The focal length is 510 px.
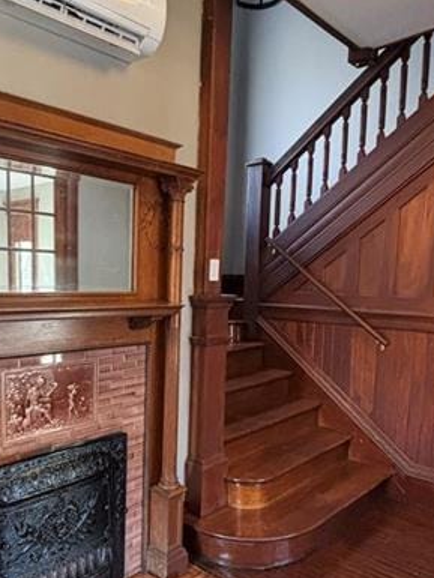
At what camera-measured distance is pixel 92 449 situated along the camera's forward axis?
1.99m

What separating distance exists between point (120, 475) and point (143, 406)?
32cm

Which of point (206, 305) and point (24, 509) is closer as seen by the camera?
point (24, 509)

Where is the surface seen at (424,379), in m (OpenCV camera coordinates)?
(1.26, 0.58, 3.24)

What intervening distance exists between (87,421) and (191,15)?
73.5 inches

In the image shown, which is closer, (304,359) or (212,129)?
(212,129)

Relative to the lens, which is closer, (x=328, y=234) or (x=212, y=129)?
(x=212, y=129)

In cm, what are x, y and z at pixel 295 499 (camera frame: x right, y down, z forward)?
(43, 119, 279)

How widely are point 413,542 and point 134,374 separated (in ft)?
5.96

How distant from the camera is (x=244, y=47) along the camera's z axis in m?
5.07

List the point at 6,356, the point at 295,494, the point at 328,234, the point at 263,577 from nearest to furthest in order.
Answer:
the point at 6,356, the point at 263,577, the point at 295,494, the point at 328,234

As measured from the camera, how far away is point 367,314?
135 inches

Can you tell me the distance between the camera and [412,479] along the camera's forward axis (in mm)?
3206

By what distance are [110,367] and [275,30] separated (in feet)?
12.7

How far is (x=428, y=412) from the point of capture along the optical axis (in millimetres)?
3215

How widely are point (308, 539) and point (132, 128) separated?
214 centimetres

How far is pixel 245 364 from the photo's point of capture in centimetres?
367

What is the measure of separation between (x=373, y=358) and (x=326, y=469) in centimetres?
80

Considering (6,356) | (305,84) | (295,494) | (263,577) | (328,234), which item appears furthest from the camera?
(305,84)

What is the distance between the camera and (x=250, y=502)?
2.66 m

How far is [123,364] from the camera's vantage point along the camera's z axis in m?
2.15

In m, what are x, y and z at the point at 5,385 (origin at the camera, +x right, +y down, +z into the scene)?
(-0.76, 0.35, 1.71)

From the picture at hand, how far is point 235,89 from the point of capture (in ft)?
17.0
